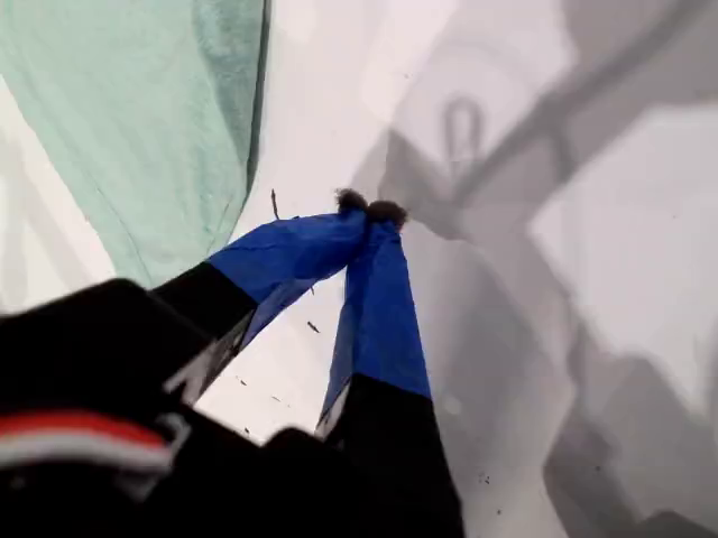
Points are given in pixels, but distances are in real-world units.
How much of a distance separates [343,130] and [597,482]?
0.14 metres

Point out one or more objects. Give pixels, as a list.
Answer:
- shirt (125,111)

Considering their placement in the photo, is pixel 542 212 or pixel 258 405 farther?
pixel 258 405

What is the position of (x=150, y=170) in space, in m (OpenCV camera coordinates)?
(-0.089, -0.043, 0.239)

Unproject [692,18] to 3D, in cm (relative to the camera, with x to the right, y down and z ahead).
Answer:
(7.1, -5.3, 11.6)

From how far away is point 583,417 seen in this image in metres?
0.17

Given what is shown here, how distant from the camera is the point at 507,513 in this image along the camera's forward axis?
0.20m

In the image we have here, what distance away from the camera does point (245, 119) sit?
0.19 metres

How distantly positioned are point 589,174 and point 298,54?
96 mm

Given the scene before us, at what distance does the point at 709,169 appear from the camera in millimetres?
125

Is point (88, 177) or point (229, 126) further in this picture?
point (88, 177)

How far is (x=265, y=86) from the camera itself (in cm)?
18.9

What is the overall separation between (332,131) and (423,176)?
3.5 cm

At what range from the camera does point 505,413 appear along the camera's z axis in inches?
7.24

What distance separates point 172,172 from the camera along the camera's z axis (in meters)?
0.23

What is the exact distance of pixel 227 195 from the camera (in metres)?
0.22

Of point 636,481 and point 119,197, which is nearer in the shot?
point 636,481

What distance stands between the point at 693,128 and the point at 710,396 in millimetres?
69
